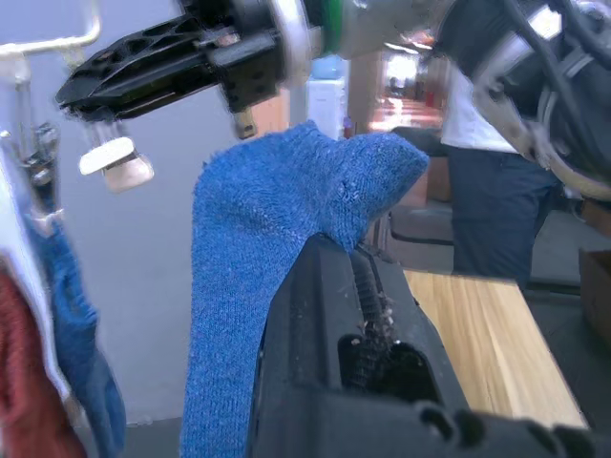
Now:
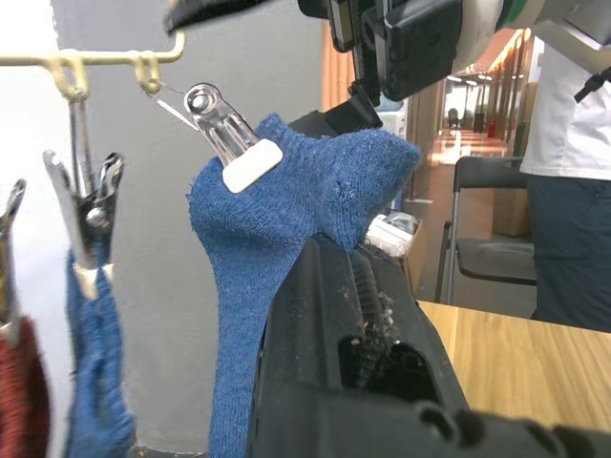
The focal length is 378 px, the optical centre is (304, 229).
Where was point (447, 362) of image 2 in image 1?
on the gripper
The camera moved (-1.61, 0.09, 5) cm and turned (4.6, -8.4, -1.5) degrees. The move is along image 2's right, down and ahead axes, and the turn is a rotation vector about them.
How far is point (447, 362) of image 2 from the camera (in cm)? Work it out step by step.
In image 1: it moves with the camera, so can't triangulate
Estimated depth ≈ 6.6 cm
